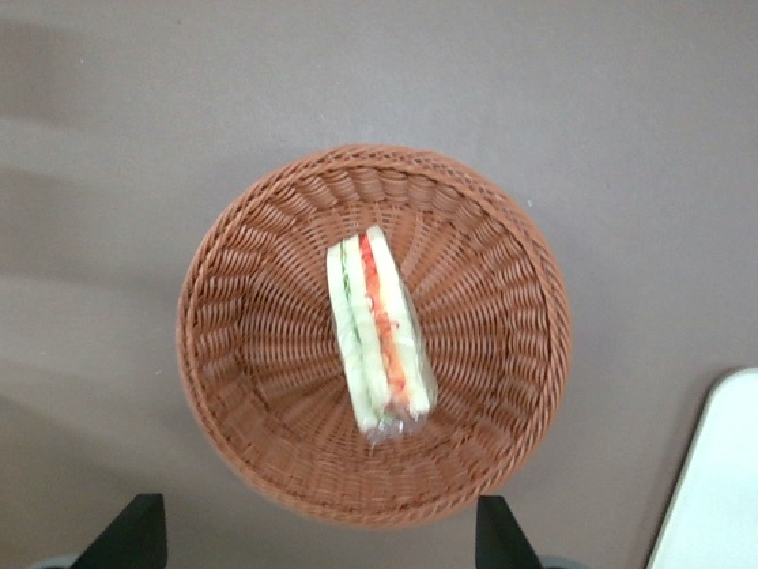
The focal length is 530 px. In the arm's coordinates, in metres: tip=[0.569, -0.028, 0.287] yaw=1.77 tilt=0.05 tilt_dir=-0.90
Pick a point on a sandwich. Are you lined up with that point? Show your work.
Sandwich: pixel (383, 340)
Spot straight below the gripper: (356, 362)
Gap right in the image ≈ 0.017 m
Gap up in the image ≈ 0.012 m
Image right, in the arm's axes = (cos(yaw), sin(yaw)) = (cos(1.77), sin(1.77)) = (-0.198, 0.980)
Image up, in the arm's axes = (-sin(yaw), cos(yaw)) = (-0.980, -0.198)
Move = gap right × image right + gap up × image up = 0.017 × (-0.198, 0.980) + 0.012 × (-0.980, -0.198) = (-0.015, 0.014) m
Target = tip + move = (0.569, -0.028) + (-0.015, 0.014) = (0.554, -0.014) m
Length of the move = √((-0.015)² + 0.014²) = 0.021 m
Lined up (within 0.02 m)? 0.021 ≥ 0.02, so no
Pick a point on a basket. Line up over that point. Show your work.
Basket: pixel (252, 340)
Spot straight below the gripper: (356, 362)
Gap right in the image ≈ -0.092 m
Gap up in the image ≈ -0.006 m (measured in the arm's xy plane; from this camera angle, the point appears above the landing spot)
Image right, in the arm's axes = (cos(yaw), sin(yaw)) = (cos(1.77), sin(1.77)) = (-0.198, 0.980)
Image up, in the arm's axes = (-sin(yaw), cos(yaw)) = (-0.980, -0.198)
Move = gap right × image right + gap up × image up = -0.092 × (-0.198, 0.980) + (-0.006) × (-0.980, -0.198) = (0.024, -0.089) m
Target = tip + move = (0.569, -0.028) + (0.024, -0.089) = (0.593, -0.117) m
Length of the move = √(0.024² + (-0.089)²) = 0.092 m
Lined up before the move (within 0.02 m)? 0.092 ≥ 0.02, so no
